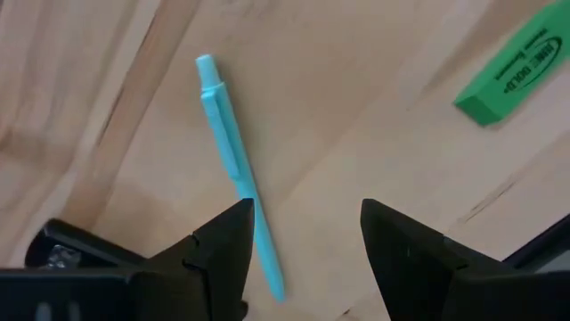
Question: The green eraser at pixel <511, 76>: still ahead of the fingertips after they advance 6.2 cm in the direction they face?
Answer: No.

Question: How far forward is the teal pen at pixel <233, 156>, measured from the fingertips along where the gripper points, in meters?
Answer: 0.022 m.

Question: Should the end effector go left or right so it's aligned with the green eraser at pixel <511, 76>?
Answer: Right.

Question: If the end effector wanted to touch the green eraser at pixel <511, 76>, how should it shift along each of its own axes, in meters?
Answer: 0.084 m to the right / 0.049 m up / 0.028 m forward.

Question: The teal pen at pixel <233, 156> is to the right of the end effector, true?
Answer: No.

